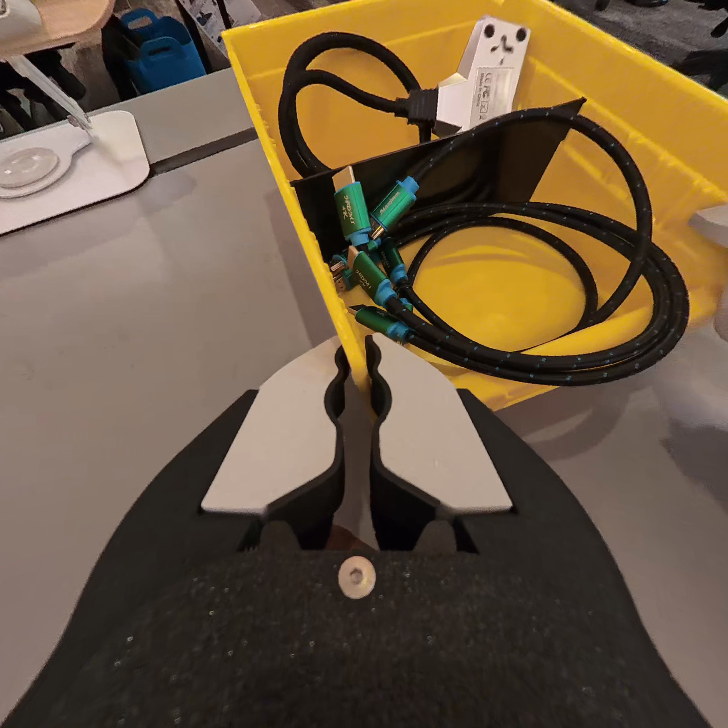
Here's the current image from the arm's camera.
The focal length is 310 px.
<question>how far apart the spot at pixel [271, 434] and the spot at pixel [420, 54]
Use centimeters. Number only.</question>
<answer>33.3</answer>
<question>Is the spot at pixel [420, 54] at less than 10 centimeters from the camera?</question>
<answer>No.</answer>
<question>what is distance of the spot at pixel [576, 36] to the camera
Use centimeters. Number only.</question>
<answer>19.8</answer>
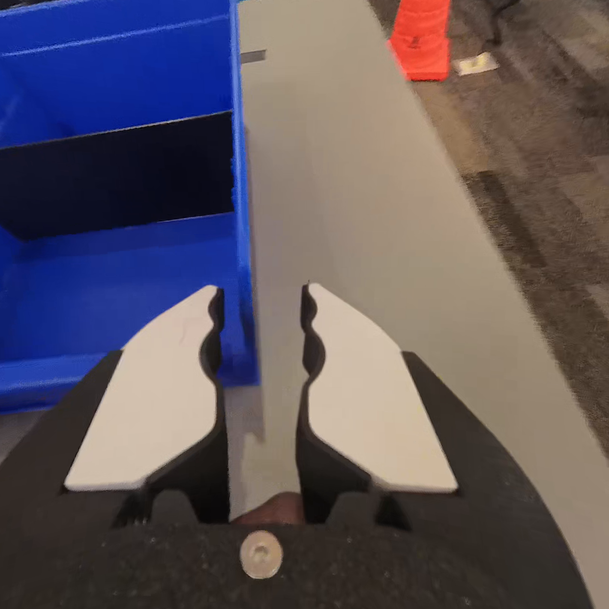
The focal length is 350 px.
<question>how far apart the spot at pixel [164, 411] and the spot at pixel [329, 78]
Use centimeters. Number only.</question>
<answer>39.4</answer>
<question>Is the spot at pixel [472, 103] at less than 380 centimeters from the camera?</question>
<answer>Yes.</answer>
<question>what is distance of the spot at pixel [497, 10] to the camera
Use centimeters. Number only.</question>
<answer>188.9</answer>
